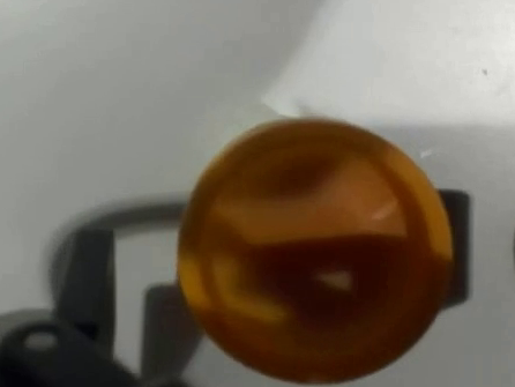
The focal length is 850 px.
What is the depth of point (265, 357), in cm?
16.4
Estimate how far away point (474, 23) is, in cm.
20.1
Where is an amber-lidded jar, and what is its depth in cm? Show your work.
Location: (316, 252)
Edge pixels: (193, 191), (437, 313)
Size in the image = sqrt((437 - 193)^2 + (313 - 191)^2) = 273 px
Real size ≈ 5.2 cm
Distance = focal length * real size / size in the image = 850 * 5.2 / 273 = 16.2 cm
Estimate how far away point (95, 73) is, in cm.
20.9
